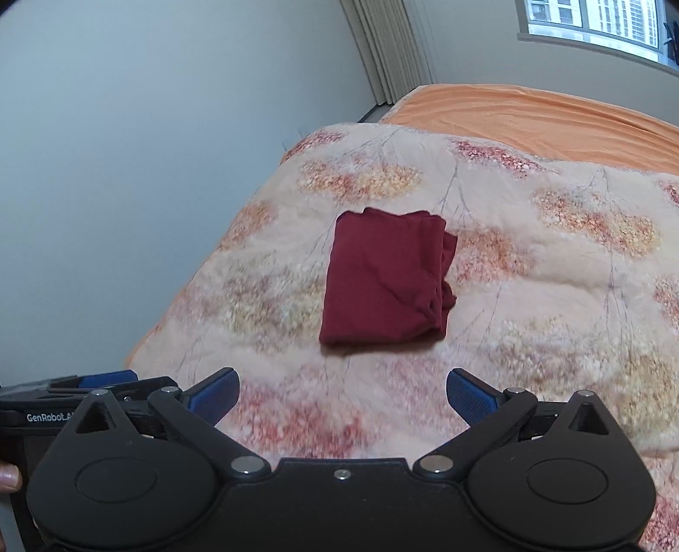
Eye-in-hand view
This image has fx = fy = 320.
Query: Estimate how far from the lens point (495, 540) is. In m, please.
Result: Looks like 0.034 metres.
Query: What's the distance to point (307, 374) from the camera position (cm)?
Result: Roughly 48.2 centimetres.
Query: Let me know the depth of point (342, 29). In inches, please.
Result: The depth is 79.3 inches.
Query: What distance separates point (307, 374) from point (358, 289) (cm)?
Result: roughly 15.6 centimetres
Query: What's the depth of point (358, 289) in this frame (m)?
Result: Depth: 0.507 metres.
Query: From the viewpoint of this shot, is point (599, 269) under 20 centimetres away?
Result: No
